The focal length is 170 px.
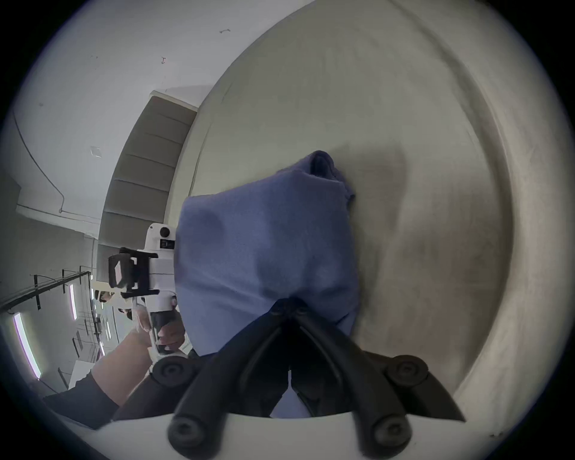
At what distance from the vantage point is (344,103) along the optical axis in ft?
0.352

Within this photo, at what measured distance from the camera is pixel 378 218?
0.280ft

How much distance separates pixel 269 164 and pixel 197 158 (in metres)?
0.337

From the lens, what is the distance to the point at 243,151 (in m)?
0.203

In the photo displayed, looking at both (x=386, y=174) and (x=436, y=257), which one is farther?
(x=386, y=174)

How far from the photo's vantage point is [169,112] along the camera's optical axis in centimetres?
72.6

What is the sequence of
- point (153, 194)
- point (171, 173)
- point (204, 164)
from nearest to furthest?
1. point (204, 164)
2. point (153, 194)
3. point (171, 173)

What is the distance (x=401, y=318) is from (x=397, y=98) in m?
0.139

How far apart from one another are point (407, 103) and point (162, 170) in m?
1.023

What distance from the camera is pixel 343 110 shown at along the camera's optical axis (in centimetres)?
10.8

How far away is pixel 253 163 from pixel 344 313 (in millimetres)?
168

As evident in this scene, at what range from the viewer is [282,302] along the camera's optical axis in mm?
97

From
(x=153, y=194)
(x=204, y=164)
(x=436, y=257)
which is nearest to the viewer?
(x=436, y=257)

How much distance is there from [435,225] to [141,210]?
3.223 feet

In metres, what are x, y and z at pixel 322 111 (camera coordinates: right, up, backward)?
(0.030, 0.102, -0.122)

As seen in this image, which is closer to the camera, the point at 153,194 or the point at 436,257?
the point at 436,257

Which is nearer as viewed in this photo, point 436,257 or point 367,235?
point 436,257

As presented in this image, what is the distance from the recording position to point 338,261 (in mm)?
89

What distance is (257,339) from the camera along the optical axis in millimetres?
66

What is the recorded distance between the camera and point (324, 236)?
0.297ft

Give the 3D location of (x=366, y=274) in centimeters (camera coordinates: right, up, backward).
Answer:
(4.4, -2.5, -8.6)

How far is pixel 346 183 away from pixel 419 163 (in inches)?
1.87

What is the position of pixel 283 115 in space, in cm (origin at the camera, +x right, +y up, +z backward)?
(-0.4, 12.4, -15.8)
